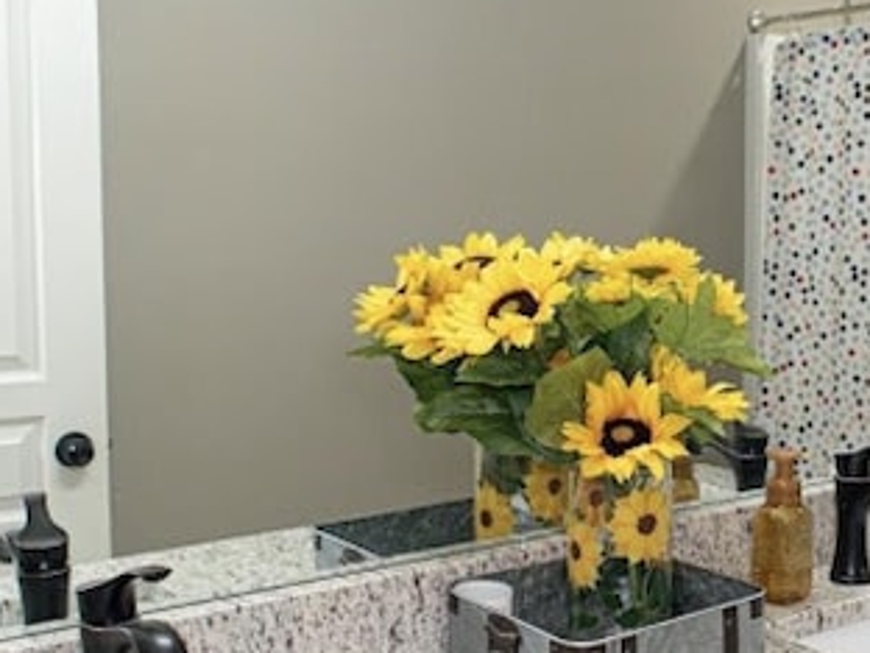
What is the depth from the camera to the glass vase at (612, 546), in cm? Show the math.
Edge pixels: (591, 480), (591, 634)
Physical size across the view ≈ 15.9 cm
Size in pixels = 634 - 480 = 154 px
Focal length ≈ 1320 px
Depth = focal length × physical size / size in pixels = 1320 × 15.9 / 154 = 136.3 cm
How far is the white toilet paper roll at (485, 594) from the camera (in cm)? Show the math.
Edge pixels: (450, 589), (512, 602)
Physical size across the view ≈ 6.7 cm
Size in pixels = √((512 - 450)² + (602 - 589)²) = 63 px
Depth = focal length × physical size / size in pixels = 1320 × 6.7 / 63 = 140.4 cm
